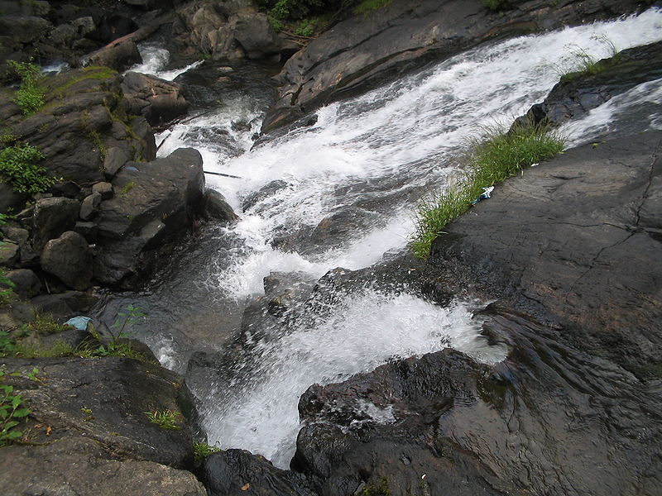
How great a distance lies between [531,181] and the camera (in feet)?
19.3

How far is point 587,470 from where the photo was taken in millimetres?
3092

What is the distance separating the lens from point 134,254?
7230 millimetres

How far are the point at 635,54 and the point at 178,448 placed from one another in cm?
916

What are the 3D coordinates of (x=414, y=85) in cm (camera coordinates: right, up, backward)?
(199, 385, -1050)

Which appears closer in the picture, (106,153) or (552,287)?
(552,287)

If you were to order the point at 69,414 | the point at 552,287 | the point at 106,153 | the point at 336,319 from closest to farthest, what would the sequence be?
the point at 69,414
the point at 552,287
the point at 336,319
the point at 106,153

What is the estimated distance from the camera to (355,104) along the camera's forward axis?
10.9 m

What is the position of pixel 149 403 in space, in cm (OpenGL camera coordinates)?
(-166, -142, -404)

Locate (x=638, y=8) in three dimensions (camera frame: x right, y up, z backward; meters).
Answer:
(6.52, 5.08, -9.39)

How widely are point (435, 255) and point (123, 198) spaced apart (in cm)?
530

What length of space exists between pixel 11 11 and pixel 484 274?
1964 centimetres

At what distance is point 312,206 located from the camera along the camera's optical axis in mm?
7977

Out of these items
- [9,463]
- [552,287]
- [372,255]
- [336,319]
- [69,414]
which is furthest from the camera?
[372,255]

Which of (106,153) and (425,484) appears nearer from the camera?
(425,484)

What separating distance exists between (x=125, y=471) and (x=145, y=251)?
15.8 feet

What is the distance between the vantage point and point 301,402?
4293 millimetres

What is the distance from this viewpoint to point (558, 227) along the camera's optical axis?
16.5 feet

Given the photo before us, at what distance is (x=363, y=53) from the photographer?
12094 millimetres

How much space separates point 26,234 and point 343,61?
886cm

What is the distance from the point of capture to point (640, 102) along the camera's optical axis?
21.0ft

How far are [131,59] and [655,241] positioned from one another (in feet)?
53.8

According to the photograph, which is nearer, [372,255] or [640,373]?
[640,373]
